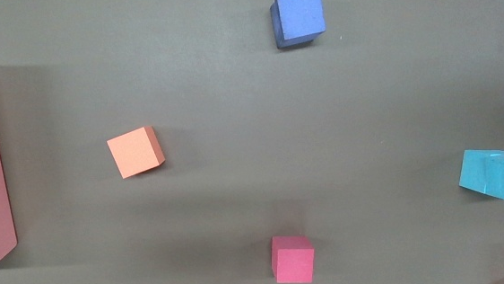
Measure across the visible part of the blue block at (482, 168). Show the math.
Real size ~ 6.7 cm
Edges: (482, 150), (482, 192)
Size in pixels = 192 - 150 = 42 px
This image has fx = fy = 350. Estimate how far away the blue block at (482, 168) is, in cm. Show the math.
Depth = focal length * real size / size in pixels = 350 * 6.7 / 42 = 55.8 cm
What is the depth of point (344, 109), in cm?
55.9
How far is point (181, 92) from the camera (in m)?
0.548
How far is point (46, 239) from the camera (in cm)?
60.1
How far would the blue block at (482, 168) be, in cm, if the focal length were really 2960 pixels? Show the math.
Depth = focal length * real size / size in pixels = 2960 * 6.7 / 42 = 472.2 cm
